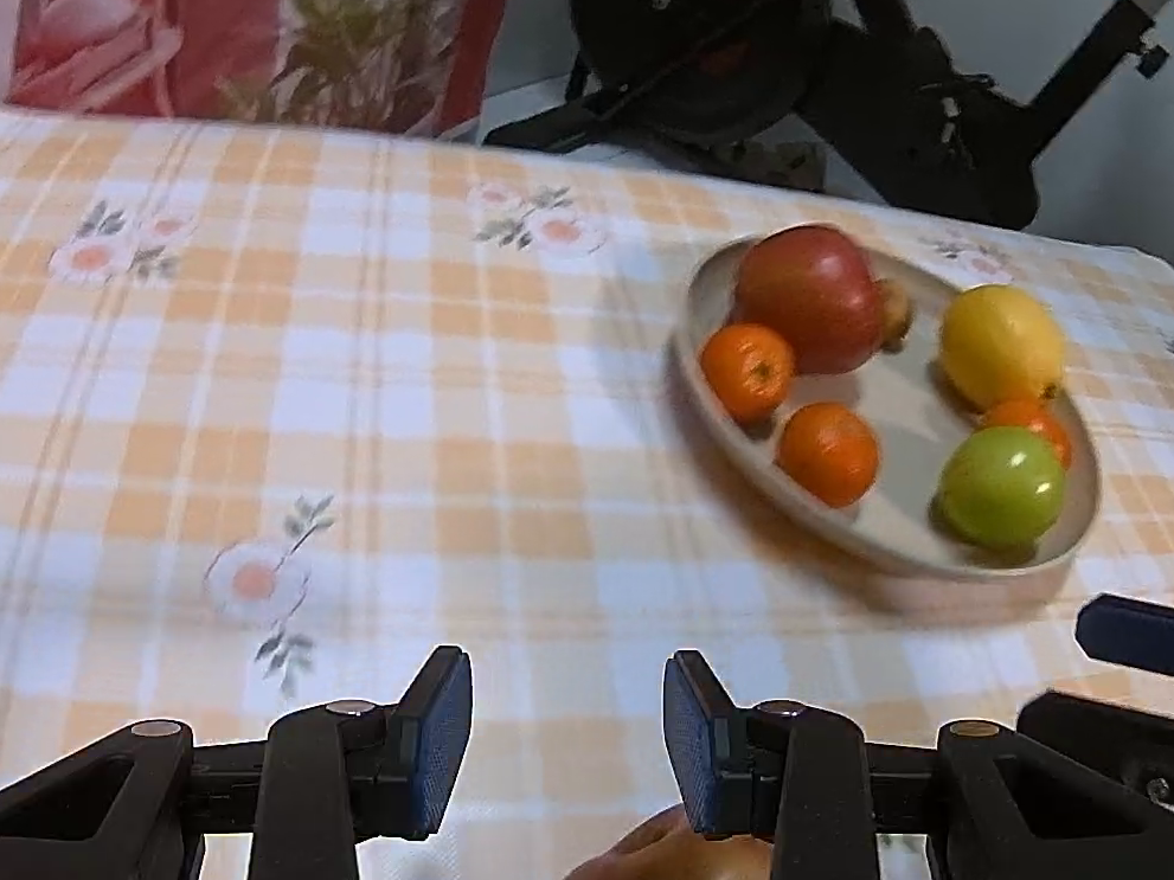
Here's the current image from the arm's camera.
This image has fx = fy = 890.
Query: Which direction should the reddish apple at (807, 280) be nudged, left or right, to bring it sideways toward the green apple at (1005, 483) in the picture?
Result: Right
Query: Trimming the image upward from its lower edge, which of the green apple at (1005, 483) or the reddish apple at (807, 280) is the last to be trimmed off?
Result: The reddish apple
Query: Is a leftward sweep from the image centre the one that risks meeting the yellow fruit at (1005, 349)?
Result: No
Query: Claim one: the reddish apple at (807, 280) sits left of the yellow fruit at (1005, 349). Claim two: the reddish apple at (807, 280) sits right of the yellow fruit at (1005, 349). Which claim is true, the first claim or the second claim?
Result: The first claim
